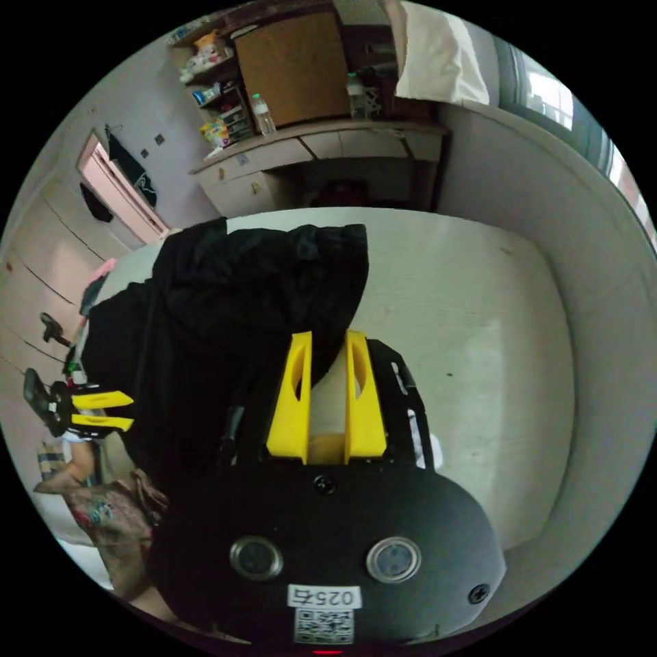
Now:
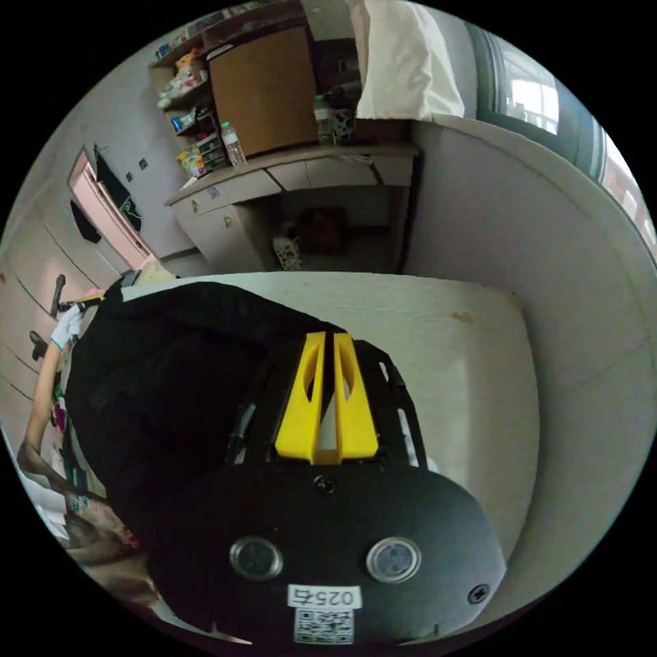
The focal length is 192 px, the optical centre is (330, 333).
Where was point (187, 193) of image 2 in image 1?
[214, 161]
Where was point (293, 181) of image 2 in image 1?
[326, 150]
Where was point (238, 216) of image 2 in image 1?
[266, 183]
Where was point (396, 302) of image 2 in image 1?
[454, 233]
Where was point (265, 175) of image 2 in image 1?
[298, 143]
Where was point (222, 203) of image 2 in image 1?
[251, 170]
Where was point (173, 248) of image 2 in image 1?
[192, 220]
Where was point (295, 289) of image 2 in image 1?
[370, 217]
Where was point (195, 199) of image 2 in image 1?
[222, 166]
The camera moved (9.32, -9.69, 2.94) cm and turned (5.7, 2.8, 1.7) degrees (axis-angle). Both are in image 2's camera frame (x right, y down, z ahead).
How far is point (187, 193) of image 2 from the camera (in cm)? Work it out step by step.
In image 1: (214, 161)
Lens distortion: too large to triangulate
Depth by eye ≈ 74.7 cm
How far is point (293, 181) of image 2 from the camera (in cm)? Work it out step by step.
In image 1: (326, 150)
Lens distortion: too large to triangulate
Depth by eye ≈ 74.1 cm
